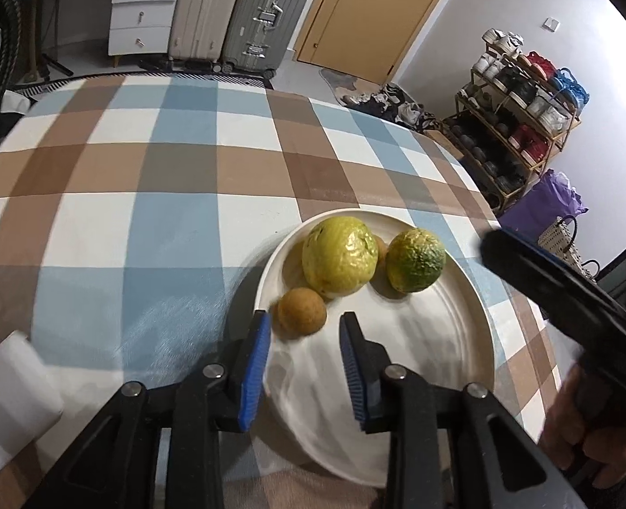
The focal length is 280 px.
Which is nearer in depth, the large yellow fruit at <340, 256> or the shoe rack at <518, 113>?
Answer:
large yellow fruit
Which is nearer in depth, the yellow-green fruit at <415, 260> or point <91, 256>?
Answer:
point <91, 256>
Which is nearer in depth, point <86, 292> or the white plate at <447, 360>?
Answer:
point <86, 292>
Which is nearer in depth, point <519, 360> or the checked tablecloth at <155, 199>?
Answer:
checked tablecloth at <155, 199>
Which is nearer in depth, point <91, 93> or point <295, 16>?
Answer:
point <91, 93>
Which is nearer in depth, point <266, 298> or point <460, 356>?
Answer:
point <266, 298>
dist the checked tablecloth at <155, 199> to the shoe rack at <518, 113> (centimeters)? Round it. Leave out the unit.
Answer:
171
